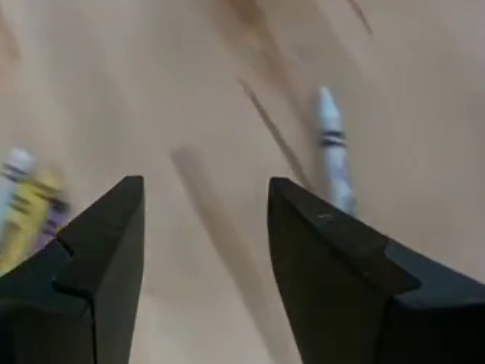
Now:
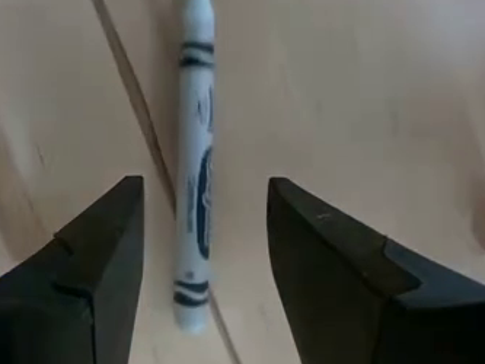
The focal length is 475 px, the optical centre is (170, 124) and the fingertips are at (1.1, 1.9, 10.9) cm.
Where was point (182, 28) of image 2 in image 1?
[319, 124]
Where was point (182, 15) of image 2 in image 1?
[318, 116]
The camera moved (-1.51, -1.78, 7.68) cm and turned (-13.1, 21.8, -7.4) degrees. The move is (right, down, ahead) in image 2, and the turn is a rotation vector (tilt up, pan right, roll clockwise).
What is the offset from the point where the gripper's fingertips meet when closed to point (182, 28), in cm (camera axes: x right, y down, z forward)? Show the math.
In image 1: (319, 124)
Lens distortion: small
Without the rotation = (319, 124) rotated by (13.1, -21.8, 7.4) degrees = (140, 22)
Parallax in x = 140 - 182 = -42 px
Pixels from centre = 140 - 170 = -30 px
Depth = (focal length × move right - pixels from centre × move ahead) / parallax = (475 × (-1.51) - (-30) × 7.68) / (-42) = (-717.25 - (-230.4)) / (-42) = -486.85 / (-42) = 11.6 cm
Right of the camera = (x - centre x) × depth / focal length = (182 - 170) × 11.6 / 475 = 0.3 cm
Down from the camera = (y - centre y) × depth / focal length = (28 - 124) × 11.6 / 475 = -2.3 cm
Offset = (right, down, depth) - fingertips = (0.3, -2.3, 11.6) - (1.1, 1.9, 10.9) = (-0.8, -4.2, 0.7) cm
Would closing now pinch that exact spot? no
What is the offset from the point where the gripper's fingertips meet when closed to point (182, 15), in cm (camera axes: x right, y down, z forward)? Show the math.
In image 1: (318, 116)
Lens distortion: small
Without the rotation = (318, 116) rotated by (13.1, -21.8, 7.4) degrees = (141, 14)
Parallax in x = 141 - 182 = -41 px
Pixels from centre = 141 - 170 = -29 px
Depth = (focal length × move right - pixels from centre × move ahead) / parallax = (475 × (-1.51) - (-29) × 7.68) / (-41) = (-717.25 - (-222.72)) / (-41) = -494.53 / (-41) = 12.1 cm
Right of the camera = (x - centre x) × depth / focal length = (182 - 170) × 12.1 / 475 = 0.3 cm
Down from the camera = (y - centre y) × depth / focal length = (15 - 124) × 12.1 / 475 = -2.8 cm
Offset = (right, down, depth) - fingertips = (0.3, -2.8, 12.1) - (1.1, 1.9, 10.9) = (-0.8, -4.7, 1.2) cm
Would closing now pinch that exact spot? no
